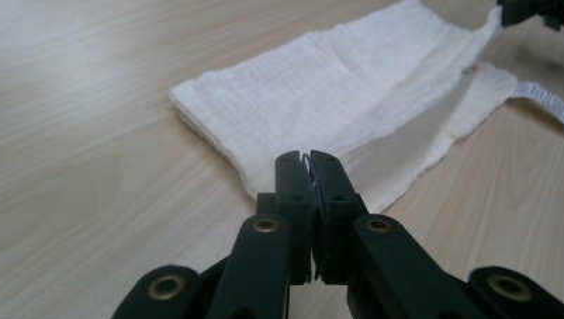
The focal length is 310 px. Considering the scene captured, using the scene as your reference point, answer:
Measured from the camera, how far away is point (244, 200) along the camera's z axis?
15.6 cm

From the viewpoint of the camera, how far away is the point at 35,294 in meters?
0.11

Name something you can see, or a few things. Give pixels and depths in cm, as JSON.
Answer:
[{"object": "cloth", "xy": [343, 87], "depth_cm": 22.6}]

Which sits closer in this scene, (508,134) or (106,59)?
(106,59)

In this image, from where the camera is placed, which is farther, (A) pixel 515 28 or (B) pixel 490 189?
(A) pixel 515 28

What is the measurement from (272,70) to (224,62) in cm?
3.7

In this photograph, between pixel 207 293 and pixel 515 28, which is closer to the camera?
pixel 207 293

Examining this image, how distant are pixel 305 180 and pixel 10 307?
117 mm

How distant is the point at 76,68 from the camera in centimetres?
18.8

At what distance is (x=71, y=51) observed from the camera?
0.644 ft

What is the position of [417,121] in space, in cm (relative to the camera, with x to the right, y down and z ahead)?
(9.8, -2.8, 22.2)

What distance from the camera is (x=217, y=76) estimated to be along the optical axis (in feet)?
0.65

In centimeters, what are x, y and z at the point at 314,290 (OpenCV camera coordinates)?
(1.4, 5.8, 13.5)

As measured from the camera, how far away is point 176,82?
199 millimetres

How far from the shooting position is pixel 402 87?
0.24 m

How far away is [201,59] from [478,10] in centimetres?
38.8

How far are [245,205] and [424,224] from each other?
9.9cm

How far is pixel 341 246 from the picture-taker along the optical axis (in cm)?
7.8
